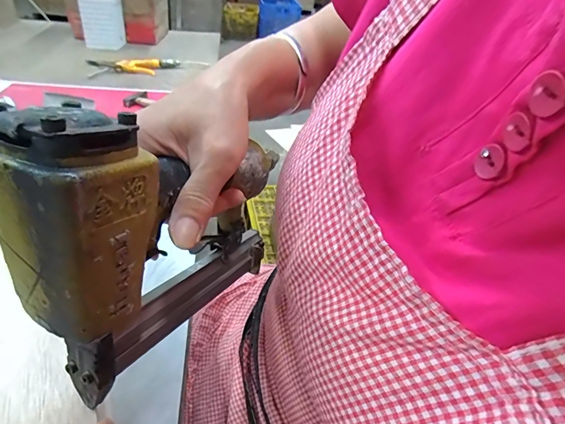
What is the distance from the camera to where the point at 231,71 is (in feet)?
0.81

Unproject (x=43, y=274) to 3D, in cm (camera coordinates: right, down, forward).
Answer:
(-10.3, 2.7, 14.5)

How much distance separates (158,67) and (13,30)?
24.52 inches

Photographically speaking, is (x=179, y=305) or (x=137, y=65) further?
(x=137, y=65)

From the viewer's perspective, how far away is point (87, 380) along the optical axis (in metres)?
0.19

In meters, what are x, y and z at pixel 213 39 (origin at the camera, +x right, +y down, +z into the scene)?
(-0.281, -0.666, 1.501)

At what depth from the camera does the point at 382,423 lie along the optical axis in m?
0.15

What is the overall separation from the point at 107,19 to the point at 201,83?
1260 mm

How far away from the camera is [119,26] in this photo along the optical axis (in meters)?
1.27

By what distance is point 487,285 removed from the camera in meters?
0.14

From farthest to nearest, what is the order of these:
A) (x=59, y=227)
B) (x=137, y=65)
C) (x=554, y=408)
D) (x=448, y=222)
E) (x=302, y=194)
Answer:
(x=137, y=65)
(x=302, y=194)
(x=448, y=222)
(x=59, y=227)
(x=554, y=408)

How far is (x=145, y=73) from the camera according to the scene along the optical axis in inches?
42.71

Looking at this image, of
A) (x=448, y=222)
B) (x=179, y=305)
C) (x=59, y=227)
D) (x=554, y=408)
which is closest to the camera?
(x=554, y=408)

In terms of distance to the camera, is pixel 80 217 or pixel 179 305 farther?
pixel 179 305

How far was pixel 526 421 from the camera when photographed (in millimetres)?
115

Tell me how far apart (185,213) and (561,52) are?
0.16 m

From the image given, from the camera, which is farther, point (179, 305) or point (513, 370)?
point (179, 305)

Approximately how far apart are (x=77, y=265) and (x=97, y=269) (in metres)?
0.01

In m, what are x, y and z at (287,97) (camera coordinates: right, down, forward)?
(0.001, -0.090, 0.311)

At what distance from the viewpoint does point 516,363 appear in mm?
120

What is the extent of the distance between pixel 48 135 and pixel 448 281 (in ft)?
0.52

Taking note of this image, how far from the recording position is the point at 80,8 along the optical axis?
1.15 meters

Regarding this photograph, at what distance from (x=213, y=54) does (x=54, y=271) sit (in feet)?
4.97
